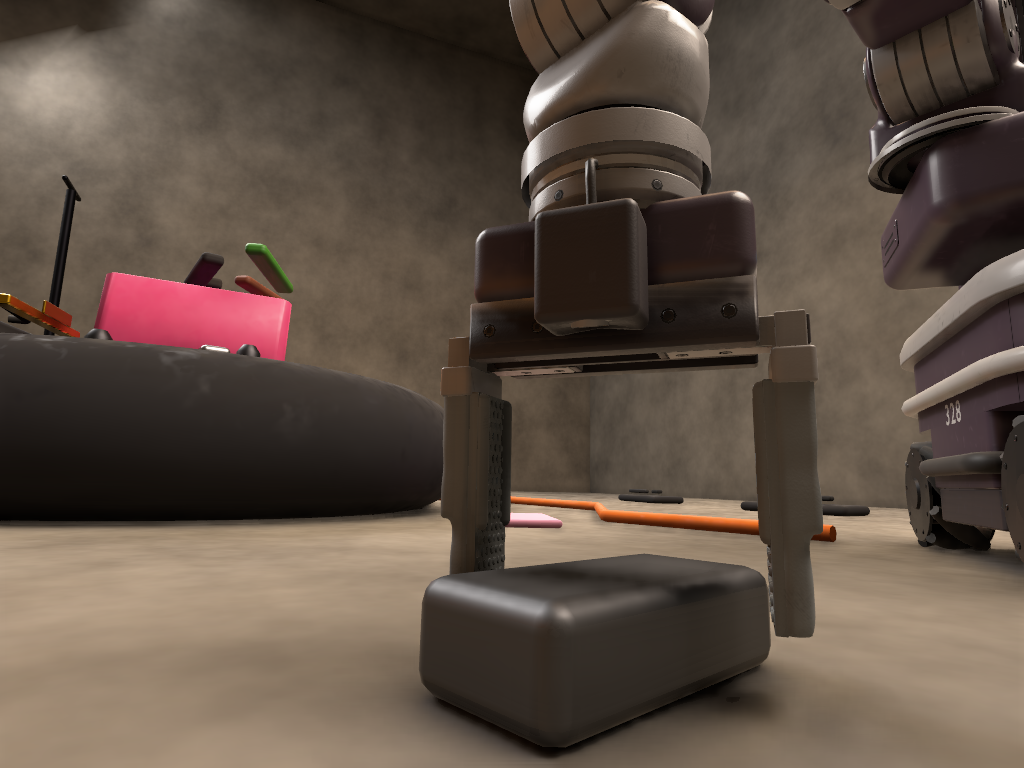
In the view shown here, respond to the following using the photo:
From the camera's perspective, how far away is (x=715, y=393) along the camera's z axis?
3.27 meters

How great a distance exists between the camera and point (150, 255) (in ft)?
11.36

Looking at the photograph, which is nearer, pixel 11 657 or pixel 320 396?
pixel 11 657

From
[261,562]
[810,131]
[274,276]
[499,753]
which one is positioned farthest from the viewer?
[810,131]

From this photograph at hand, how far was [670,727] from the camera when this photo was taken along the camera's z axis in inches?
6.24

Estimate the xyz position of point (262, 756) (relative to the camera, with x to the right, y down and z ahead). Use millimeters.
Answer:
(-57, 86, 136)

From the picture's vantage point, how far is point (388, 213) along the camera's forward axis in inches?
160.46

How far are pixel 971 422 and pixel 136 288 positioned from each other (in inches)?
57.26

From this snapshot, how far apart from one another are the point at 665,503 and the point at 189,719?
7.009ft

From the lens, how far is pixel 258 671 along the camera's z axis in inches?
7.70

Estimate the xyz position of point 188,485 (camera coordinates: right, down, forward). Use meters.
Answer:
(-0.404, 0.127, 0.741)

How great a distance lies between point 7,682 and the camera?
7.07 inches

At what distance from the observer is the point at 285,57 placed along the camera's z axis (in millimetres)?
3944

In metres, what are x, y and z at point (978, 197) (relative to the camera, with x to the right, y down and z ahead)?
(0.383, -0.153, 0.487)

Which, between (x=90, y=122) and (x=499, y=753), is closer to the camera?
(x=499, y=753)

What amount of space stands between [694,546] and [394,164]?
402.8cm

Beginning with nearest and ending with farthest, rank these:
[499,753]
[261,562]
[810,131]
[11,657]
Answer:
1. [499,753]
2. [11,657]
3. [261,562]
4. [810,131]

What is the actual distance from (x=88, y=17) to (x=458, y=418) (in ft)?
15.30

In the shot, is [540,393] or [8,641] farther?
[540,393]

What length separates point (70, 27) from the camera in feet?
11.36

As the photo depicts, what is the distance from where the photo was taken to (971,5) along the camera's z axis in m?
0.51

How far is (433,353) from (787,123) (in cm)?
246.2

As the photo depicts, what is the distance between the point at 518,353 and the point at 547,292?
31mm
